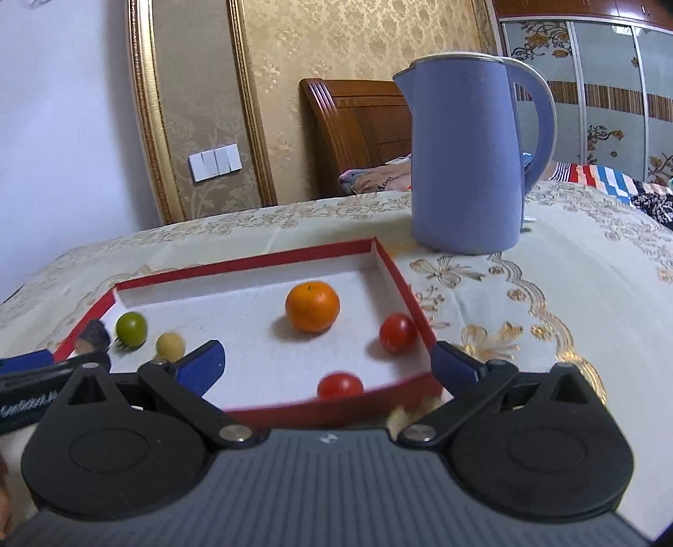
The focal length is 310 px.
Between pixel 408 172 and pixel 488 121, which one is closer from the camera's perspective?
pixel 488 121

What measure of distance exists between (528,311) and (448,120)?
21.2 centimetres

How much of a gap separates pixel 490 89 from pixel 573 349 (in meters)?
0.27

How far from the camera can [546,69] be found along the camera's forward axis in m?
2.18

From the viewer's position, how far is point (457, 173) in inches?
12.31

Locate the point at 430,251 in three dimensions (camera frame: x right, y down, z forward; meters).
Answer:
(0.120, -0.017, 0.354)

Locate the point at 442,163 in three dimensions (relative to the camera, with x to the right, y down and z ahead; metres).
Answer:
(0.128, -0.114, 0.319)

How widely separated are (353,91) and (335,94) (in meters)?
0.12

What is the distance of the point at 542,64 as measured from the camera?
2.19 m

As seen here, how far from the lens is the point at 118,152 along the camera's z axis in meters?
0.80

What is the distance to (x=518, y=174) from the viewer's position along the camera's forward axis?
1.019 ft

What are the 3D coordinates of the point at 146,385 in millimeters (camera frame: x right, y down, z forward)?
(-51, 33, 72)

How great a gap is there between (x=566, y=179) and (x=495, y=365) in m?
1.95

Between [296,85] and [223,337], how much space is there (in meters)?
1.16

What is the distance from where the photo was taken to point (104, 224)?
83.0 centimetres

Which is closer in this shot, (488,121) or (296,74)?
(488,121)

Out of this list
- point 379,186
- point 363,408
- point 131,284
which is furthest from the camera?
point 379,186

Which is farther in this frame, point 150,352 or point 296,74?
point 296,74

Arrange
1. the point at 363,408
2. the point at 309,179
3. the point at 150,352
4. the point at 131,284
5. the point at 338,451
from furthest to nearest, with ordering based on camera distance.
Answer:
the point at 309,179, the point at 131,284, the point at 150,352, the point at 363,408, the point at 338,451

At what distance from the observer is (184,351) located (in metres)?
0.24

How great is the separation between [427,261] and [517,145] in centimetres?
18.0

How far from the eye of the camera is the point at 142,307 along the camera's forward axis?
0.32 meters

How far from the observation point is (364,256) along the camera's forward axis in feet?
1.06
